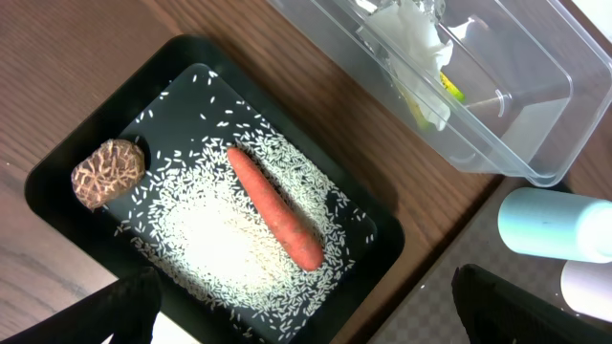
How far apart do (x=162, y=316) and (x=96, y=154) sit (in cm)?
15.4

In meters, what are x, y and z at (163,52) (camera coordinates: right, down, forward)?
(-0.116, -0.098, 0.250)

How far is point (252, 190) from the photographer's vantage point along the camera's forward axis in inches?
11.03

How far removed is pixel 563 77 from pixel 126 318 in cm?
38.8

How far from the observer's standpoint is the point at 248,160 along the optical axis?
0.28 meters

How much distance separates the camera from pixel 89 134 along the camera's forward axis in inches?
9.88

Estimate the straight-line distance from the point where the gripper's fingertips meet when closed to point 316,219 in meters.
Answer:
0.21

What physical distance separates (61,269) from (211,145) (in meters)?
0.17

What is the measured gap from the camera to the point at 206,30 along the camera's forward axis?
0.29 meters

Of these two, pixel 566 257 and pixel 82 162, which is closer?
pixel 82 162

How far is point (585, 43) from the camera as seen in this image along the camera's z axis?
0.854 ft

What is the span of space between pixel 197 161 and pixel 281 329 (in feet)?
0.60

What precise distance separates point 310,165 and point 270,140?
46 mm

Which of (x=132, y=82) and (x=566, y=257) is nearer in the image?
(x=132, y=82)

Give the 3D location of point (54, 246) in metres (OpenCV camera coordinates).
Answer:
(-0.219, 0.063, 0.266)

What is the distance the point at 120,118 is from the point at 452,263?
1.180 ft

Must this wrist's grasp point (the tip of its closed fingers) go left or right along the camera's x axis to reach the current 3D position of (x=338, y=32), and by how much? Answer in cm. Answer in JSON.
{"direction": "right", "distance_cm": 2.7}

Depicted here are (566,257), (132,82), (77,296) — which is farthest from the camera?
(566,257)

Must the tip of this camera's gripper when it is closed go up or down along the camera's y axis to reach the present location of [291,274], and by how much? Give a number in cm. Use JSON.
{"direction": "down", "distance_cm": 6.6}

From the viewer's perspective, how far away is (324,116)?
0.32m

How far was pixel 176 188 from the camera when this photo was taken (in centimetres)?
28.5

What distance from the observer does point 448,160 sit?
0.34 m

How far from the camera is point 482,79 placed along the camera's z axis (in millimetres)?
349

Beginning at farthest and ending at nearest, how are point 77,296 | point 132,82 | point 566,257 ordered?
point 566,257
point 77,296
point 132,82

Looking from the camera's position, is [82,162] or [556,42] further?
[556,42]

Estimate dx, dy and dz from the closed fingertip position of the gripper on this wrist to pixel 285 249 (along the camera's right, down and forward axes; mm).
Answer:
(-19, 37, 190)

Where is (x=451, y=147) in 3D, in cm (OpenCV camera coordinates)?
(14.2, -2.5, 30.4)
